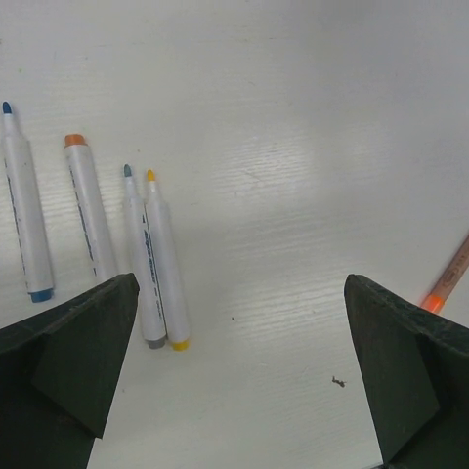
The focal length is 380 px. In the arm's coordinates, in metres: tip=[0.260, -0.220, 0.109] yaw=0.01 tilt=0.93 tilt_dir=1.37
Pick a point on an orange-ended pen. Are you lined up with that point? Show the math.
Orange-ended pen: at (434, 302)
Going straight down, the gripper lands at: (206, 267)
Error right in the image ≈ 0.172 m
Error up in the image ≈ -0.031 m
Image right, in the arm's axes = (cos(yaw), sin(yaw)) = (cos(0.01), sin(0.01)) = (1.000, 0.010)
Image up, in the arm's axes = (-sin(yaw), cos(yaw)) = (-0.010, 1.000)
Move = error right × image right + error up × image up = 0.172 × (1.000, 0.010) + (-0.031) × (-0.010, 1.000) = (0.172, -0.029) m
Goal = tip + move = (0.260, -0.220) + (0.172, -0.029) = (0.432, -0.249) m
Length of the move = √(0.172² + (-0.029)²) = 0.174 m
Lined up (within 0.02 m)? 0.174 ≥ 0.02, so no
